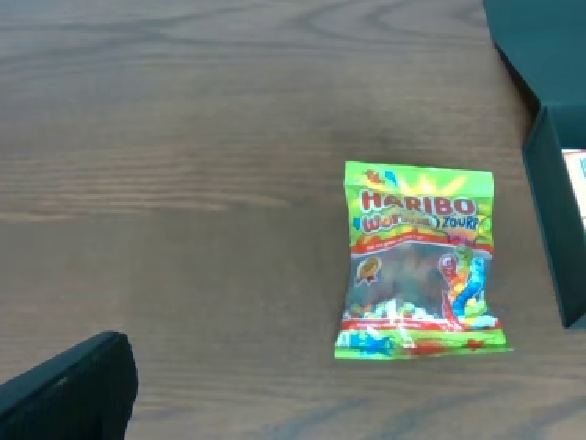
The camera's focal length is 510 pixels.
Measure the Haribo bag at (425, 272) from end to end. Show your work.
Actual size ≈ 17.3 cm
Edge pixels: (421, 356), (432, 169)
Size in the image = √((432 − 421)² + (356 − 169)²) = 187 px
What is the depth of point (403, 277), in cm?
42.7
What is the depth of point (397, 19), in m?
0.625
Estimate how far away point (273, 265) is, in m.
0.475
